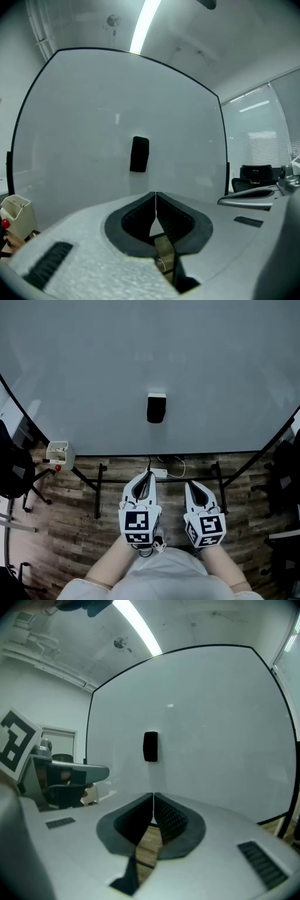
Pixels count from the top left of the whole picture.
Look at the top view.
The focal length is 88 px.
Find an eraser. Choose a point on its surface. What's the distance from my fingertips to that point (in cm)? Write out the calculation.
Where the fingertips would meet: at (161, 189), depth ≈ 11.0 cm
Eraser: at (139, 154), depth ≈ 26.4 cm
Ahead = object depth - fingertip depth = 26.4 - 11.0 = 15.4 cm
Right of the fingertips ≈ -5.6 cm
Down from the fingertips ≈ -3.9 cm
Total distance = sqrt(ahead^2 + right^2 + down^2) = sqrt(15.4^2 + (-5.6)^2 + (-3.9)^2) = 16.8 cm
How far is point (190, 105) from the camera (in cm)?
43.5
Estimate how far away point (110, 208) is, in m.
0.224
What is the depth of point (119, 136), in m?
0.277
